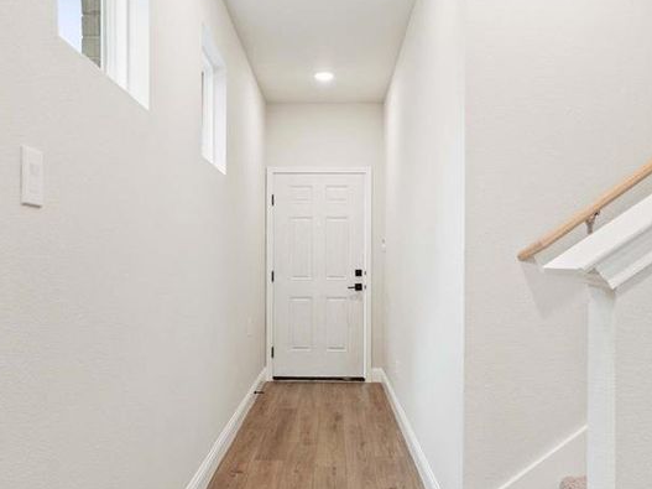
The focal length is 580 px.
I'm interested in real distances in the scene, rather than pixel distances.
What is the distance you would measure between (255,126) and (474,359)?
3273 mm

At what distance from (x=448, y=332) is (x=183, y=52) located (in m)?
1.64

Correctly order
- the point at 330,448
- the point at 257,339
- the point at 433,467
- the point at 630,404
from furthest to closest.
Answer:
the point at 257,339 → the point at 330,448 → the point at 433,467 → the point at 630,404

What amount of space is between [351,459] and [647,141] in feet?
7.23

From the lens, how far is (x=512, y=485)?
2.08m

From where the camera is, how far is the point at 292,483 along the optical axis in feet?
9.49

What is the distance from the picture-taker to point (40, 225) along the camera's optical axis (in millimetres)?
1259

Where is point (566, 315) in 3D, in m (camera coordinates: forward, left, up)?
(2.09, -0.86, -0.25)

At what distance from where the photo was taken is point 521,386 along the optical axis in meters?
2.08

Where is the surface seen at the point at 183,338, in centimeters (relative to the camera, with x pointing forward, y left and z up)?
(243, 60, -40)

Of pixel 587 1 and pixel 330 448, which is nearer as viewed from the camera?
pixel 587 1

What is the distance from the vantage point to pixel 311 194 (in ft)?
17.9

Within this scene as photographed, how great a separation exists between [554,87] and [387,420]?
8.90ft

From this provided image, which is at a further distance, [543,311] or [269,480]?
[269,480]

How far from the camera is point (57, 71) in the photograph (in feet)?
4.37

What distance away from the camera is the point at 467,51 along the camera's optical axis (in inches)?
83.9

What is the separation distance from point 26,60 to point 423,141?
2.23 meters

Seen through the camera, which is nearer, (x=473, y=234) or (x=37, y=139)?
(x=37, y=139)

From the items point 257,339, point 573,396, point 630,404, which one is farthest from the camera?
point 257,339

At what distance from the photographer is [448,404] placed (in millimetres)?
2381

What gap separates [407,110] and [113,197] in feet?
8.19

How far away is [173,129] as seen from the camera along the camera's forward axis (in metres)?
2.33

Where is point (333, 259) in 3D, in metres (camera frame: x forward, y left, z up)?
(5.47, -0.07, -0.14)
